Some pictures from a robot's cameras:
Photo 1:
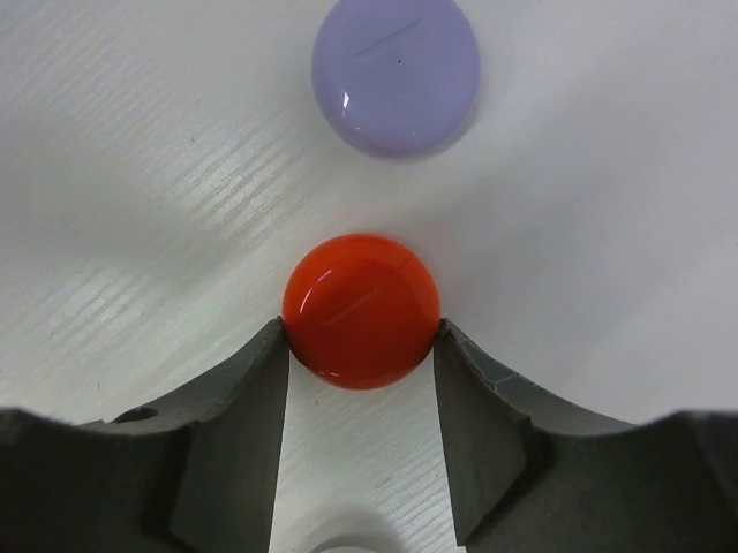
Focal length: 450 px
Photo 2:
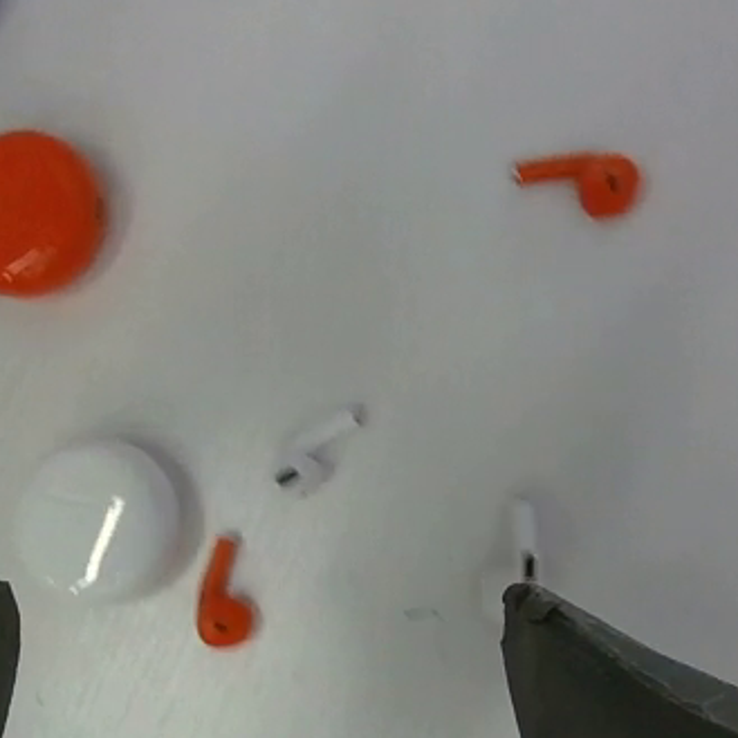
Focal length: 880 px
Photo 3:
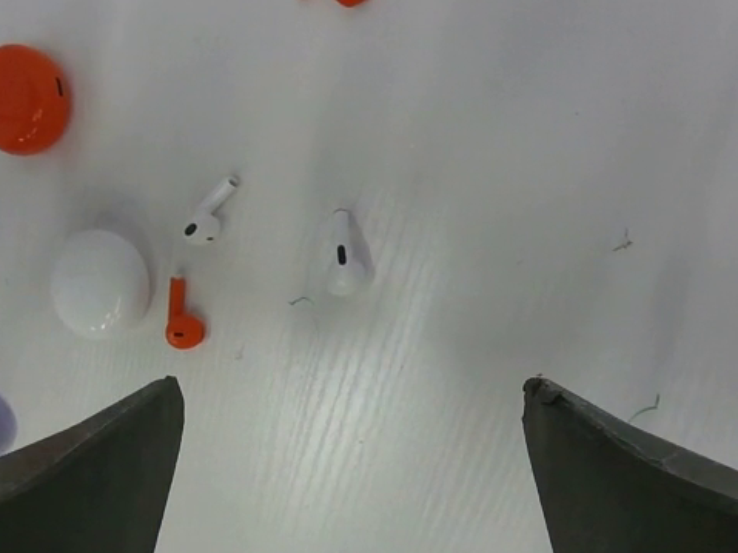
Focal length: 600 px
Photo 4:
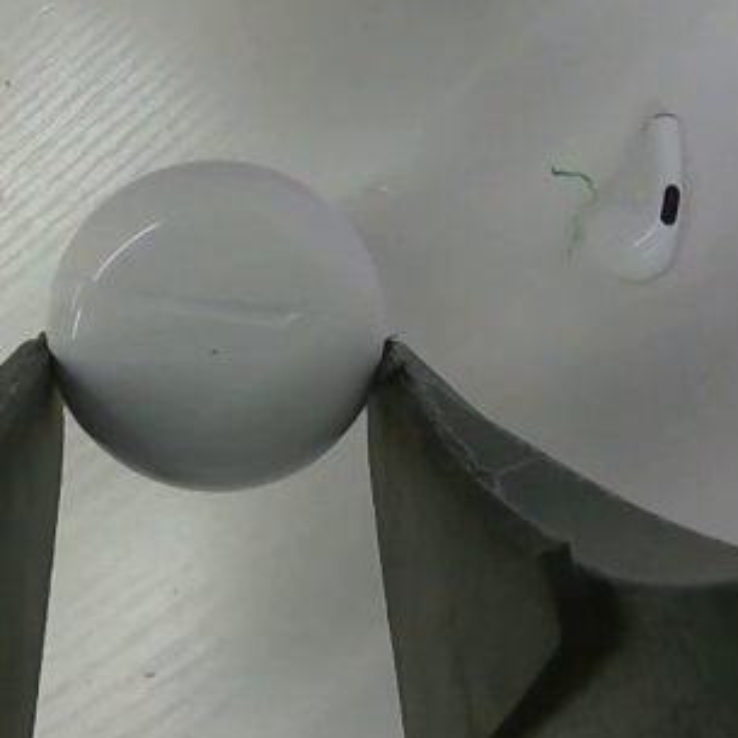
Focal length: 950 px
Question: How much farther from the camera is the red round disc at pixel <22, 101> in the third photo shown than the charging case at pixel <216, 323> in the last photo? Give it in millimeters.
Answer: 136

